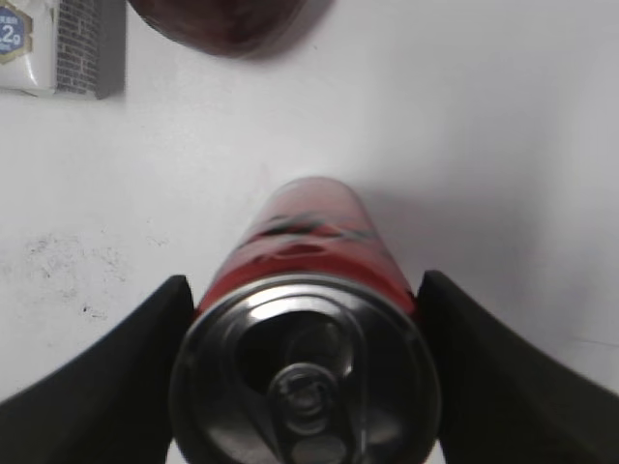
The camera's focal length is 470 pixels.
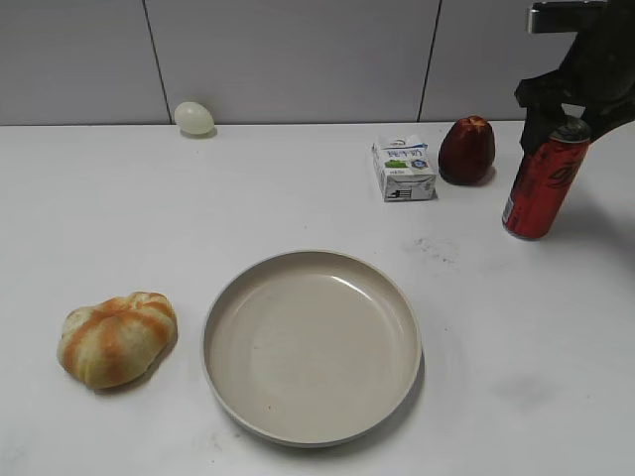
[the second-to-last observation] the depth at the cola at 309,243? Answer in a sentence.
The cola at 309,243 sits about 10.4 cm away.
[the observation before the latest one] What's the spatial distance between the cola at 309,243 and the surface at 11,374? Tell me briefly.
Around 22.8 cm.
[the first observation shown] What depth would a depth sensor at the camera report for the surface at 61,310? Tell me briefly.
24.2 cm, roughly.
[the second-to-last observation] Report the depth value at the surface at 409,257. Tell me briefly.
23.4 cm or so.
